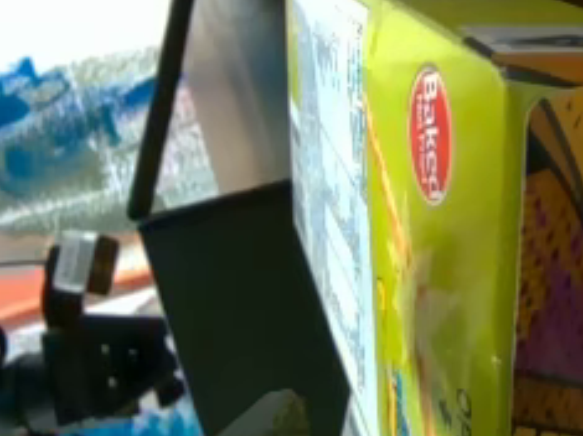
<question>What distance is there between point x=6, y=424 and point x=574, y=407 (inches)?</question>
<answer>21.8 in</answer>
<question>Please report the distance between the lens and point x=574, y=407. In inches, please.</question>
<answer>3.1 in</answer>
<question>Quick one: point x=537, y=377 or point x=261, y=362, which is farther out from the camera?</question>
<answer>point x=261, y=362</answer>
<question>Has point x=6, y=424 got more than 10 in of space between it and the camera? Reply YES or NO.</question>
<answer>YES</answer>
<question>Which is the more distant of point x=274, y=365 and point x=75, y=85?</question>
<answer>point x=75, y=85</answer>
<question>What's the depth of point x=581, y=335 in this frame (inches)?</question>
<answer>3.0 in</answer>
